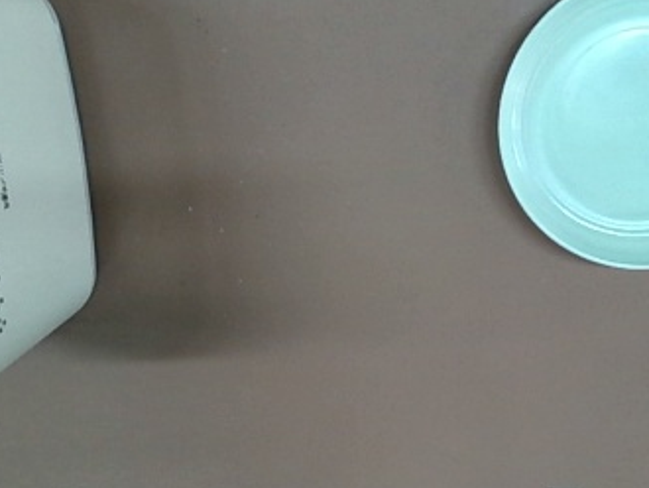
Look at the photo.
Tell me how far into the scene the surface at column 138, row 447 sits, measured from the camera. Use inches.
That's 24.4 inches.
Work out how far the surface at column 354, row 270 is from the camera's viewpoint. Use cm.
55.8 centimeters.
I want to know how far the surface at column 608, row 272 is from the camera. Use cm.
Maybe 53.4 centimeters.
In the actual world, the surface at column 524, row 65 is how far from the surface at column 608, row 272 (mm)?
~162 millimeters
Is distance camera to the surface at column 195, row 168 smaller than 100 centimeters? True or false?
true
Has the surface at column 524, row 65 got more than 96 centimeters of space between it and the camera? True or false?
false
